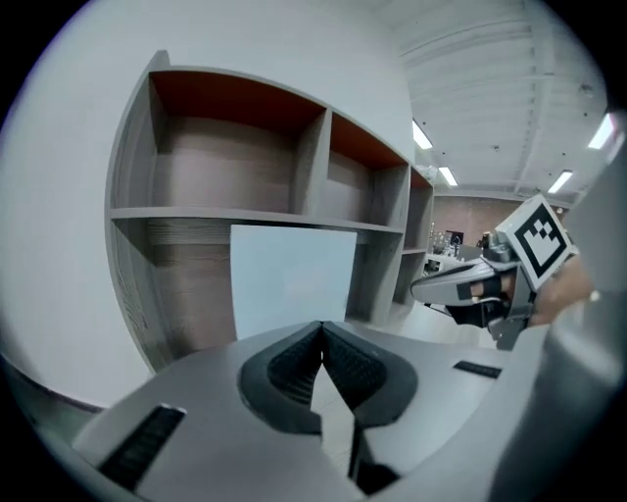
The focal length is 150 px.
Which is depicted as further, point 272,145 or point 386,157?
point 386,157

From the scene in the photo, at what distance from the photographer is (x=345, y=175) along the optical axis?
0.42m

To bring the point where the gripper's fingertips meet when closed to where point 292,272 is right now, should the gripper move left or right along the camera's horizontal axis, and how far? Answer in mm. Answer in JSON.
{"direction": "left", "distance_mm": 48}

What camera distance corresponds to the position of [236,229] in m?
0.18

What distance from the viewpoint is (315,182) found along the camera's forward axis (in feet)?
0.80

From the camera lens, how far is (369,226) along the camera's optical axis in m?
0.32

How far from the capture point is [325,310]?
30.7cm

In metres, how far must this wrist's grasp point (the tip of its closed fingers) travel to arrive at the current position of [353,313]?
0.51

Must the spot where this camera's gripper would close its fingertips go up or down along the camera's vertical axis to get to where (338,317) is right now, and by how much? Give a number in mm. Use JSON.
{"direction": "down", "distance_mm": 105}

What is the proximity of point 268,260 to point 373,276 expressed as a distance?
0.41 meters

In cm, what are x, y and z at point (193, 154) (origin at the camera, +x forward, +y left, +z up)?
(21.4, 24.6, 19.3)

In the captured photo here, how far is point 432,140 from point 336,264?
3.58 metres

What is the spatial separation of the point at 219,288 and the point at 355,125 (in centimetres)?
46.2

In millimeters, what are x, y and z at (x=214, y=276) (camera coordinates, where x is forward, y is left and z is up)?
(287, 226, -59)

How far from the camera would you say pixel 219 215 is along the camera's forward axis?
16.5cm

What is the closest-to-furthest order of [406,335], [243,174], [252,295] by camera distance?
[252,295] < [243,174] < [406,335]

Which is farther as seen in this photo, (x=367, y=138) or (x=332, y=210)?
(x=332, y=210)

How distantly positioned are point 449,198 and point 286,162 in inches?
226.25

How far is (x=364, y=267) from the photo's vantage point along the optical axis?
54.0cm

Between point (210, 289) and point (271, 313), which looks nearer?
point (271, 313)

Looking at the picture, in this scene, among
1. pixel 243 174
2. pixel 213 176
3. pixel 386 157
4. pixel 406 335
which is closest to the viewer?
pixel 213 176

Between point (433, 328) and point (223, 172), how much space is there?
82.6 cm

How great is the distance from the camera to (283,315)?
25.2 centimetres

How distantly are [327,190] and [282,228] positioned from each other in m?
0.24

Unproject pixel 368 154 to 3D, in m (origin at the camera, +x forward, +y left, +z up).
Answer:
(0.370, -0.152, 0.278)

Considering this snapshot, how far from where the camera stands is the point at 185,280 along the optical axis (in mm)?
253

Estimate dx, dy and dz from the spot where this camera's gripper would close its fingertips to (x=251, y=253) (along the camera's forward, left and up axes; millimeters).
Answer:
(93, 101, 49)
